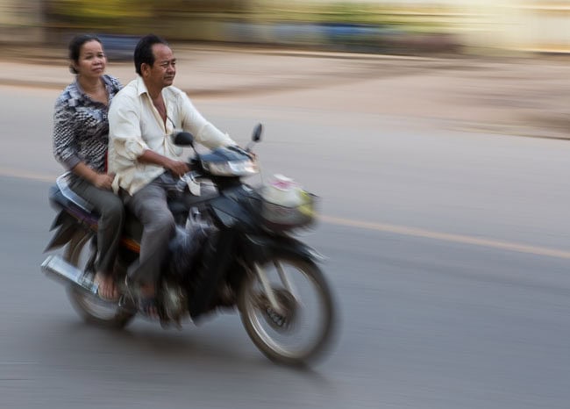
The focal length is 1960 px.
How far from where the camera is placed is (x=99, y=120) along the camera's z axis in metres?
10.1

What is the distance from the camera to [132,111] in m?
9.65

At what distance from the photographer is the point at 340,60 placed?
3570 centimetres

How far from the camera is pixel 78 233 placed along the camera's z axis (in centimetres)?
1081

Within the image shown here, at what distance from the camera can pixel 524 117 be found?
82.9 ft

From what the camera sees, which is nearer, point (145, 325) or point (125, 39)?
point (145, 325)

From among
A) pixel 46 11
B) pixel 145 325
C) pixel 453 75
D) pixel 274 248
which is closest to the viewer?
pixel 274 248

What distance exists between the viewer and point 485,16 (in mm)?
36535

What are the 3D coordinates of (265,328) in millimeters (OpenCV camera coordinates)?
(-97, 608, 9617)

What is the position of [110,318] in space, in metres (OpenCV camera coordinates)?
(-0.96, 0.62, 10.77)

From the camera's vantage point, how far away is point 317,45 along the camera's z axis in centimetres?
3780

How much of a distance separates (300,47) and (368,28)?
1730mm

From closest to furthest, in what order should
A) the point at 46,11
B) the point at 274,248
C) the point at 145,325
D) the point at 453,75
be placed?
the point at 274,248, the point at 145,325, the point at 453,75, the point at 46,11

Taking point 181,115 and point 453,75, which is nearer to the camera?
point 181,115

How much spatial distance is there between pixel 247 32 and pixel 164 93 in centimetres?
2989

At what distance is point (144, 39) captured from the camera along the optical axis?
975cm

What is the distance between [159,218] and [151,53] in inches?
32.8

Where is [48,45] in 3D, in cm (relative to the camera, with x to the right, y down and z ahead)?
(-468, -315, 3887)

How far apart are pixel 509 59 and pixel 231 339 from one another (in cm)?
2583

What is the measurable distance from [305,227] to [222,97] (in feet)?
64.7

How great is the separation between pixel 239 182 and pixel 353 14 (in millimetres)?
27928

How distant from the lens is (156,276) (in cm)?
970

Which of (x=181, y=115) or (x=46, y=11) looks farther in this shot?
(x=46, y=11)
